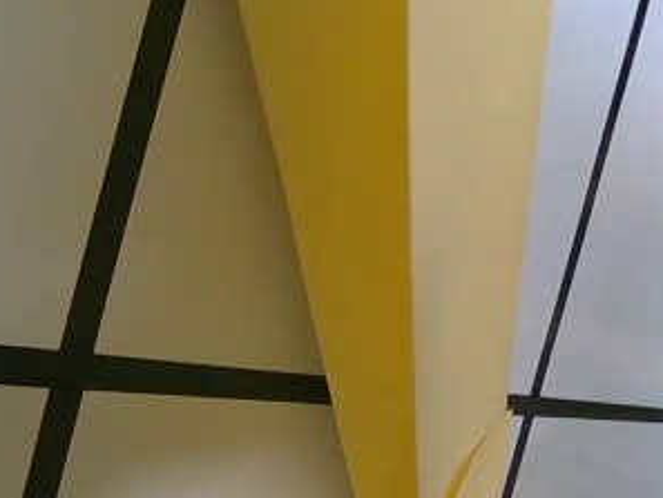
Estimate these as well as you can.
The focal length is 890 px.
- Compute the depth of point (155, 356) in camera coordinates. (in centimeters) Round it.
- Its depth is about 10 centimeters.
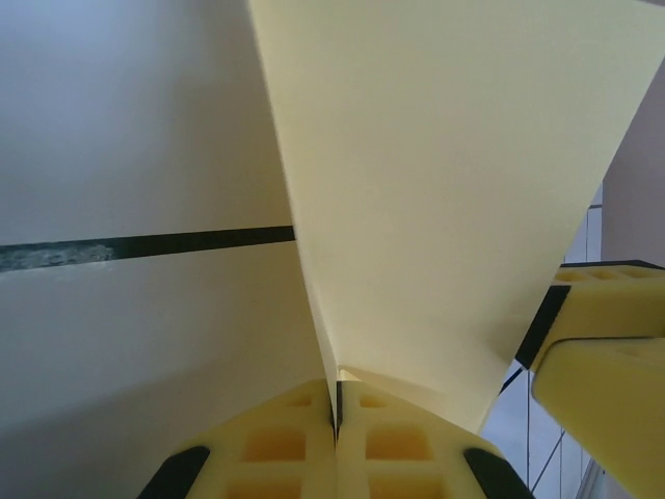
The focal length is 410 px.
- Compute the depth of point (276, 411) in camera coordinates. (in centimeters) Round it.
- Its depth is about 8 centimeters.
